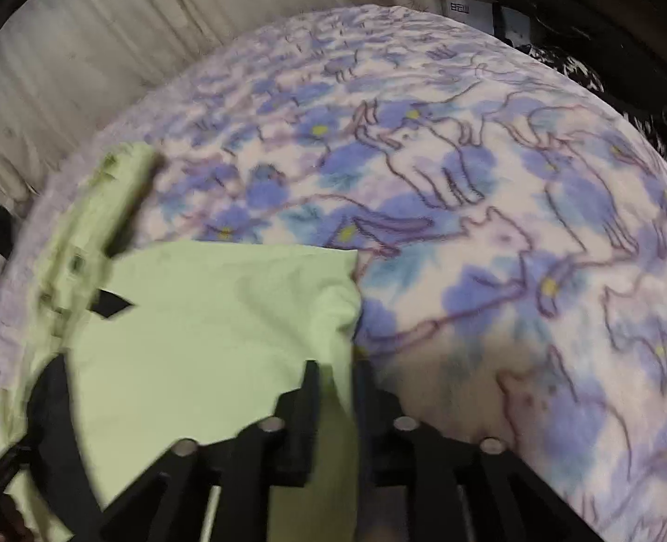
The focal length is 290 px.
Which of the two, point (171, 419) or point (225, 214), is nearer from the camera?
point (171, 419)

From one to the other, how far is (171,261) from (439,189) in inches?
7.76

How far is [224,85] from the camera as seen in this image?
0.382 metres

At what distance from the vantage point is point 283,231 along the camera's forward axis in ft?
0.617

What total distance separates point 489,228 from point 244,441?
0.507ft

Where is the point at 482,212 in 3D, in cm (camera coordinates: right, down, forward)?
(8.7, -3.6, 15.0)

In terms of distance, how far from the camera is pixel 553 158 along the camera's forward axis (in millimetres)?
153

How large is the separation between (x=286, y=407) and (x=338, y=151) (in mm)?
190

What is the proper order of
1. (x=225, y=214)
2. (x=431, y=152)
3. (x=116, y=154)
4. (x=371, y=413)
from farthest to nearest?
1. (x=116, y=154)
2. (x=225, y=214)
3. (x=431, y=152)
4. (x=371, y=413)

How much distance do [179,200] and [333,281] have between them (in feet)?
0.611

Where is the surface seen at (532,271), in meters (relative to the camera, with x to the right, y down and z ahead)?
(0.104, -0.002, 0.124)

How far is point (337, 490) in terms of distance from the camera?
0.095 meters

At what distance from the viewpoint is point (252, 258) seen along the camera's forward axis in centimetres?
17.7

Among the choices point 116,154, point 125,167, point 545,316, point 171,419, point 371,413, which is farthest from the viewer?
point 116,154

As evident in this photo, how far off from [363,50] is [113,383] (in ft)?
1.585

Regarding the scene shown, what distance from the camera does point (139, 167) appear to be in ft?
0.833

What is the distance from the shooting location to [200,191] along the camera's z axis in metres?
0.236

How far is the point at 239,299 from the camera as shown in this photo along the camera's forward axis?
16.0 centimetres

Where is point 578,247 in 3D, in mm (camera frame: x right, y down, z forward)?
(143, -18, 121)

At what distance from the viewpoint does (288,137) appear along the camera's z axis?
0.240 metres

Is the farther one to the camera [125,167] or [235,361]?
[125,167]

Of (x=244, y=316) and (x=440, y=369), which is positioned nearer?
(x=440, y=369)

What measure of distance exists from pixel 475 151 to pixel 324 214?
120 mm
